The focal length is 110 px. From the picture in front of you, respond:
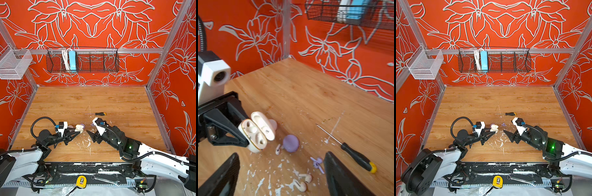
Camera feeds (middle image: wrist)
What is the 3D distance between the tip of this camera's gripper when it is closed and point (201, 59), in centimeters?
15.9

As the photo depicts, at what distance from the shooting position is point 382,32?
1.593 feet

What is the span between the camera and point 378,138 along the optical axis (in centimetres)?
40.4

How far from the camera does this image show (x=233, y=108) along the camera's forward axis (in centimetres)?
19.0

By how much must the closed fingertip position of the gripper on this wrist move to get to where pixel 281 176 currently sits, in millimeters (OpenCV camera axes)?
(-27, 143, 195)

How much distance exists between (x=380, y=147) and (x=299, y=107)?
284 millimetres

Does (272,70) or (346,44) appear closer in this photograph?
(346,44)

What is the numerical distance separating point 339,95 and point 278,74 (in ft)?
1.153

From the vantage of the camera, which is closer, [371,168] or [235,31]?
[371,168]

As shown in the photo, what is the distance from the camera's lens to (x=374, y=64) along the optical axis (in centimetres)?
55.0

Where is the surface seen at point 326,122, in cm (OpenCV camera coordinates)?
(11.1, 8.6, 43.0)

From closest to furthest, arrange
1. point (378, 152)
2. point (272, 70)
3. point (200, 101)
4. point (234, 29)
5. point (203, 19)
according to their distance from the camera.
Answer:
point (200, 101) → point (378, 152) → point (203, 19) → point (234, 29) → point (272, 70)

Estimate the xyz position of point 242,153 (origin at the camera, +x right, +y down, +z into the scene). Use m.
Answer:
(-0.164, 0.156, 0.317)

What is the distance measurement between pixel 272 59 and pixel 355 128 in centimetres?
68.0

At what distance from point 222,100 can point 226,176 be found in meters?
0.159

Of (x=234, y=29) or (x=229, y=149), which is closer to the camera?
(x=229, y=149)

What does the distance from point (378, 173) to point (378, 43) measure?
0.463 m

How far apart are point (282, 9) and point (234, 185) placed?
87.0cm

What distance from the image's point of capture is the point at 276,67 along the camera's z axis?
73.1 centimetres

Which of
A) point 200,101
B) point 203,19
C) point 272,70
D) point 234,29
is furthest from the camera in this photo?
point 272,70

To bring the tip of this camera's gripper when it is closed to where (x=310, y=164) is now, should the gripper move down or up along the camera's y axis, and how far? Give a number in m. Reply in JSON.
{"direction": "down", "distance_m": 0.126}

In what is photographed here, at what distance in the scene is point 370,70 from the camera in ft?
1.865

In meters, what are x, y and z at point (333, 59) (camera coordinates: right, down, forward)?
(0.212, -0.211, 0.665)

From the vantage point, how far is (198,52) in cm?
13.9

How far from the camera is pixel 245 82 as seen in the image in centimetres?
58.2

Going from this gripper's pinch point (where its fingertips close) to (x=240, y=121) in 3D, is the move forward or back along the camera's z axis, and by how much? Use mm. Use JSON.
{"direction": "forward", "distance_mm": 101}

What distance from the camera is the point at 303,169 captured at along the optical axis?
30.8 cm
